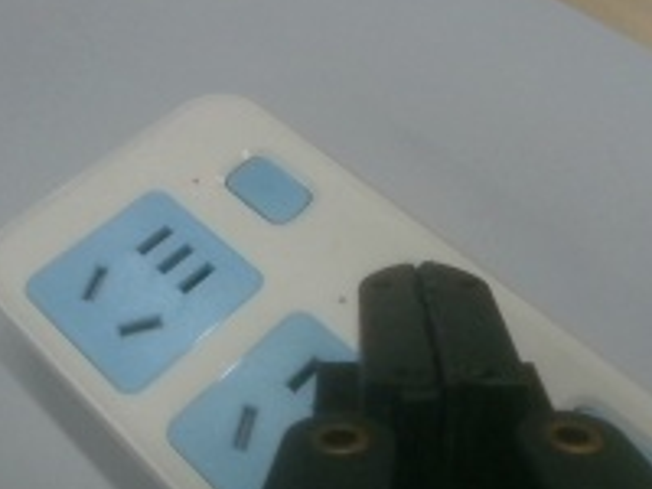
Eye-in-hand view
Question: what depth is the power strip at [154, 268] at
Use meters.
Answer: The power strip at [154, 268] appears at a camera distance of 0.140 meters.

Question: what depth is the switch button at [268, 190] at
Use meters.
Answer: The switch button at [268, 190] appears at a camera distance of 0.152 meters.

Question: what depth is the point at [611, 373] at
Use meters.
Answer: The point at [611, 373] appears at a camera distance of 0.129 meters.

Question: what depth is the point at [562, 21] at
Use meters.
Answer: The point at [562, 21] appears at a camera distance of 0.228 meters.

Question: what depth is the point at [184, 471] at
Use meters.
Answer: The point at [184, 471] appears at a camera distance of 0.119 meters.

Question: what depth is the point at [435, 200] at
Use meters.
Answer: The point at [435, 200] appears at a camera distance of 0.188 meters.

